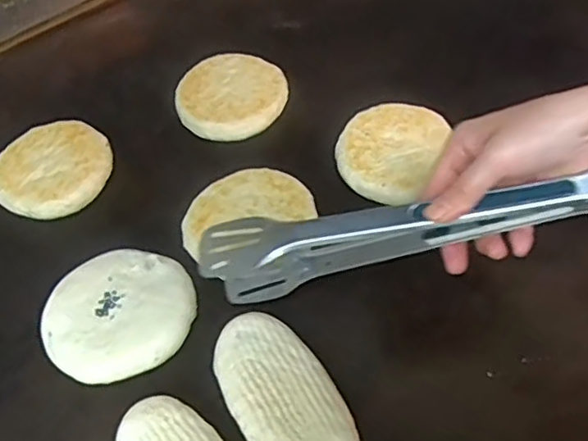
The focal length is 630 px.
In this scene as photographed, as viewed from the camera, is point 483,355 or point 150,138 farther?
point 150,138

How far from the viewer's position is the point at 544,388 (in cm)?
45.3

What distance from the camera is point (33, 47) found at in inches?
28.81

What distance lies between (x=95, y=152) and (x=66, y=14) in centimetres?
26.9

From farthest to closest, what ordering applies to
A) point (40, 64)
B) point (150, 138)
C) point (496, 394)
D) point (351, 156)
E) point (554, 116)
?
1. point (40, 64)
2. point (150, 138)
3. point (351, 156)
4. point (496, 394)
5. point (554, 116)

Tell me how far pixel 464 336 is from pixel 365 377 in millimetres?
85

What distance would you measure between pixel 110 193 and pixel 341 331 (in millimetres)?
263

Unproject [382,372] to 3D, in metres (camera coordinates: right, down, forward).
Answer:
(0.065, 0.111, 0.459)

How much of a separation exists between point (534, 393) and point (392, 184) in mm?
204

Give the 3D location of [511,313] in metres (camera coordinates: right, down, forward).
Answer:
(0.168, 0.072, 0.489)

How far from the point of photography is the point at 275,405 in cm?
43.2

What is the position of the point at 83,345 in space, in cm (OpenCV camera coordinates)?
(-15.8, 9.4, 46.7)

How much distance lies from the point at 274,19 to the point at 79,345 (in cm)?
45.0

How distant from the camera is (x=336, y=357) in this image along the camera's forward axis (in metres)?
0.462

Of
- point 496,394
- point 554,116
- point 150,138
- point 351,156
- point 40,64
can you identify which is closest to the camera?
point 554,116

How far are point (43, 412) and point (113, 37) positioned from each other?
458mm

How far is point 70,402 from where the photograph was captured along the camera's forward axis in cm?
46.2

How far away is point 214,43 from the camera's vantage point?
0.721m

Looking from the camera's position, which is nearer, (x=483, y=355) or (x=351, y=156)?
(x=483, y=355)

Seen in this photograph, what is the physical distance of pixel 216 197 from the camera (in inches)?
21.68

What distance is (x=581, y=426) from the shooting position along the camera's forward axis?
43.4 centimetres

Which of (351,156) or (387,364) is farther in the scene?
(351,156)

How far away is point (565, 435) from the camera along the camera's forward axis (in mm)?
431
